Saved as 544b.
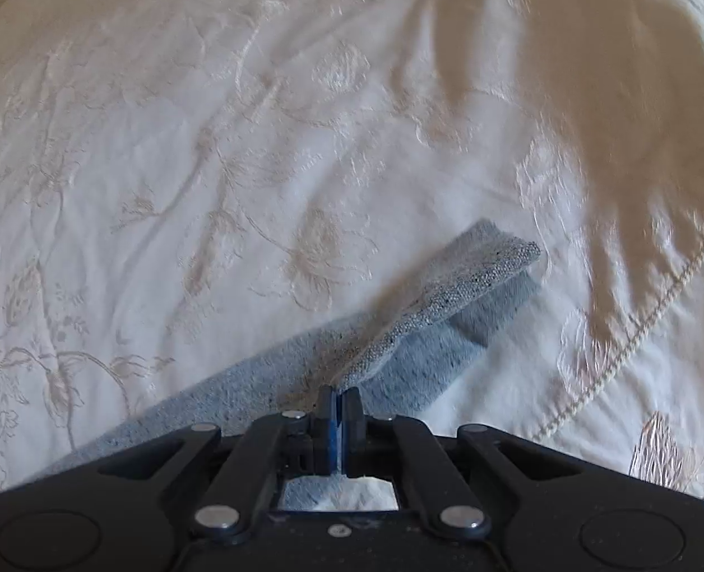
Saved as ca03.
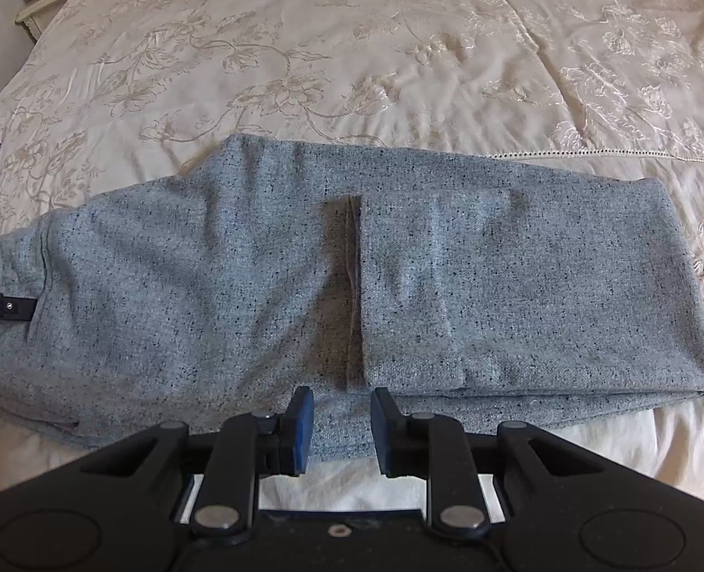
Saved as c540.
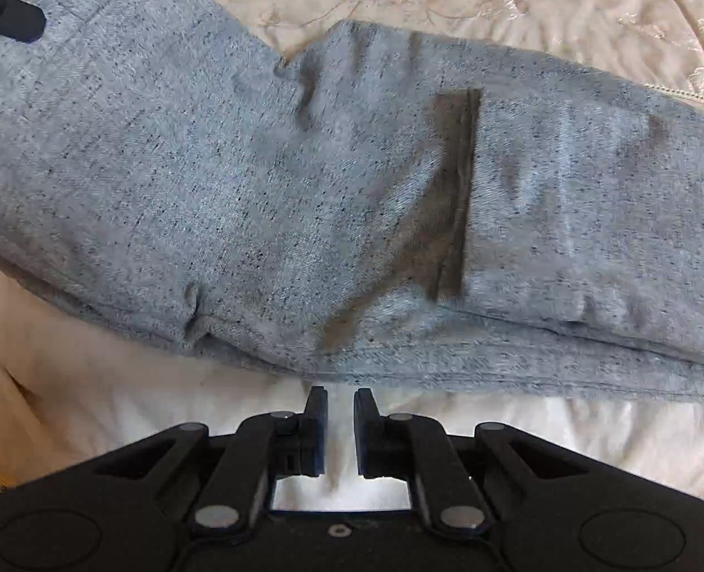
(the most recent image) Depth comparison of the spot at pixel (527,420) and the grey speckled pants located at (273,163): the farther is the grey speckled pants located at (273,163).
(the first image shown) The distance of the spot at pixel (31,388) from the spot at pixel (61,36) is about seventy-six centimetres.
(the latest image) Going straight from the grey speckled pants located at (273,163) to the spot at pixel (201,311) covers ten centimetres.
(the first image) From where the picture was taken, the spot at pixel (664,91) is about twenty centimetres away.
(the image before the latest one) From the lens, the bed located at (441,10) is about forty-three centimetres away.
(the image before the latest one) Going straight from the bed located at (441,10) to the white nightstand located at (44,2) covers one hundred sixty-five centimetres.
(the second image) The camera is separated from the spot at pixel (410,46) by thirty-nine centimetres.
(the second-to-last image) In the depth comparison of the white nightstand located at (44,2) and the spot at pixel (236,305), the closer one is the spot at pixel (236,305).
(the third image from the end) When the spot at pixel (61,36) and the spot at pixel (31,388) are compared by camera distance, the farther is the spot at pixel (61,36).
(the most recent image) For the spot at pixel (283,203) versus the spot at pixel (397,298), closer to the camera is the spot at pixel (397,298).
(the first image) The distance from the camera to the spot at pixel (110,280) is twenty-seven centimetres.
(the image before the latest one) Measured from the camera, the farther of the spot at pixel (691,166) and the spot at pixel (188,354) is the spot at pixel (691,166).
